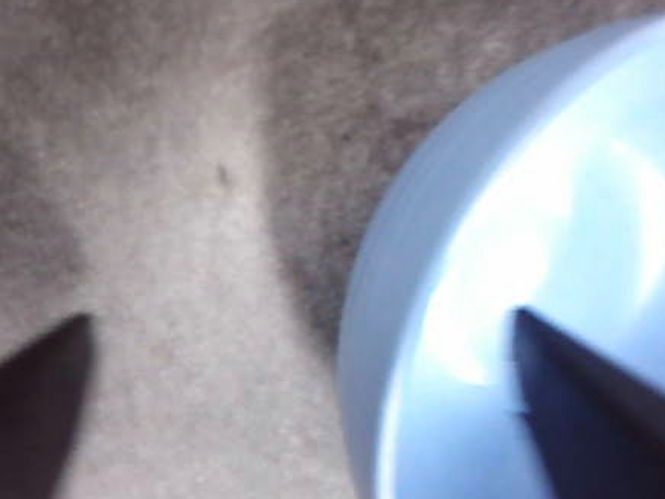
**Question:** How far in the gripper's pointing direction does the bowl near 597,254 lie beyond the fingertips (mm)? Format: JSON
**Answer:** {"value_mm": 43}

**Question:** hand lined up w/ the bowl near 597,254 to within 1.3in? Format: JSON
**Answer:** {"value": false}

